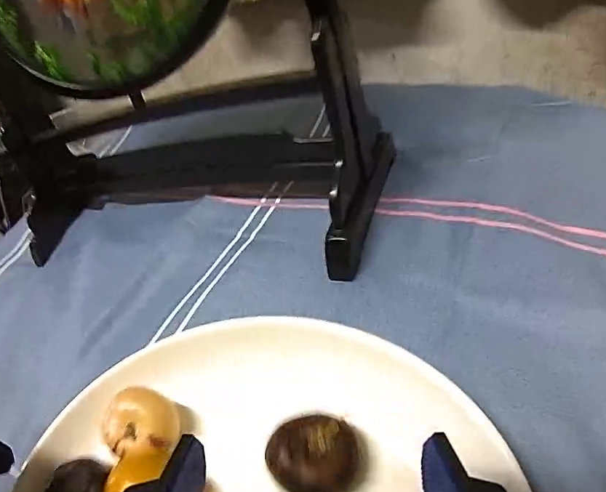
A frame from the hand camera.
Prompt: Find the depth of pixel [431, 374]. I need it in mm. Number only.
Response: 177

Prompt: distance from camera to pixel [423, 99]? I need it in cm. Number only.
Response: 42.3

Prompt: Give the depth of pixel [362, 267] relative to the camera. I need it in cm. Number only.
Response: 28.4

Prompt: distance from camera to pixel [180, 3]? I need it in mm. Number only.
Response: 267

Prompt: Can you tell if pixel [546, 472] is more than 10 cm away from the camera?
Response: yes

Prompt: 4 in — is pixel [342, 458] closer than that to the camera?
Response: no

